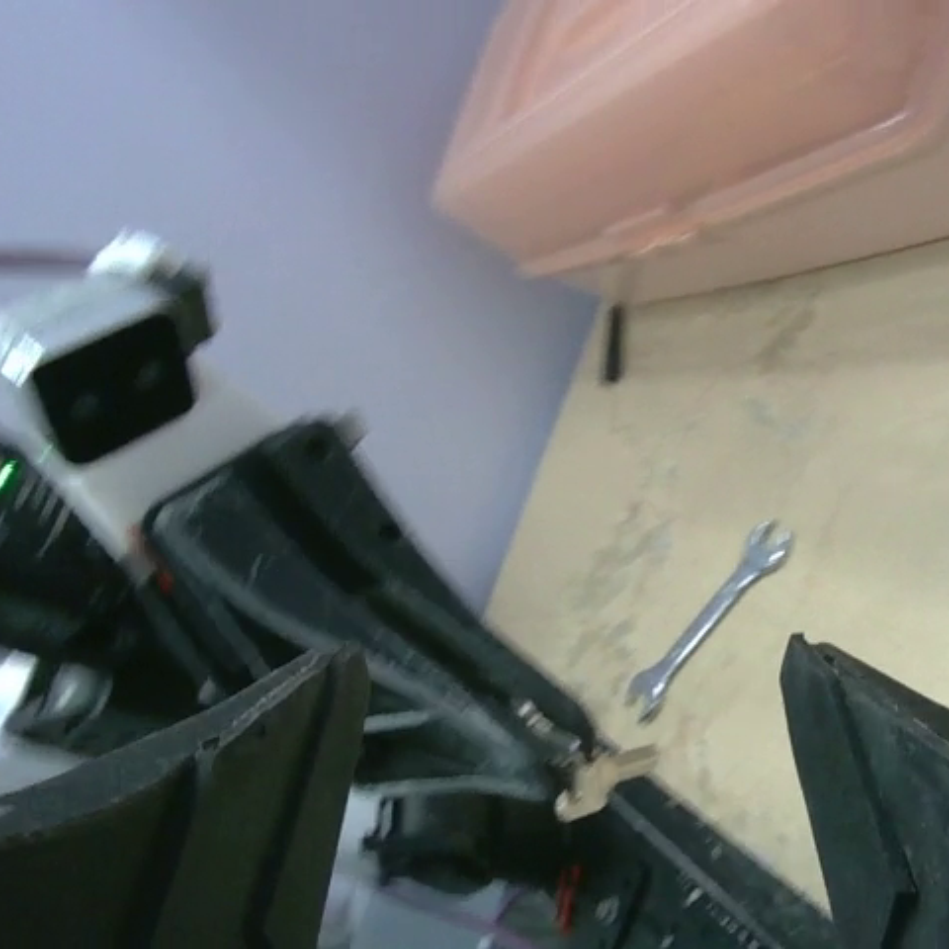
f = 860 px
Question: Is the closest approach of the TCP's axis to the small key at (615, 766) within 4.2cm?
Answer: no

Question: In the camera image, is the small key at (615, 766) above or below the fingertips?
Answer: below

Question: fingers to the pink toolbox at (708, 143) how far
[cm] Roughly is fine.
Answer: 40

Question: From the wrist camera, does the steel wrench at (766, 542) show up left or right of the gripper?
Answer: right

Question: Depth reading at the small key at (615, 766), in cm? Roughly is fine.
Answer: 22

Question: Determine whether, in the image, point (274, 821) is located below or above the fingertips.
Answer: below

